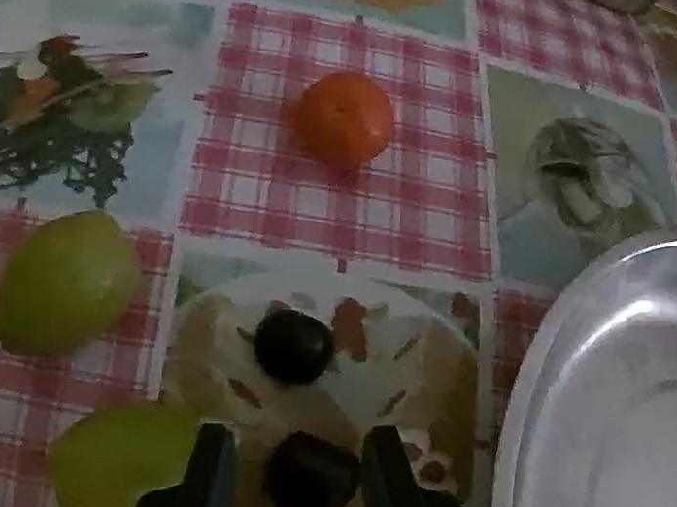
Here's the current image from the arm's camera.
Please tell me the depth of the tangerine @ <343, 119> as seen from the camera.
Maybe 21.0 centimeters.
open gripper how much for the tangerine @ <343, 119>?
About 3.8 centimeters.
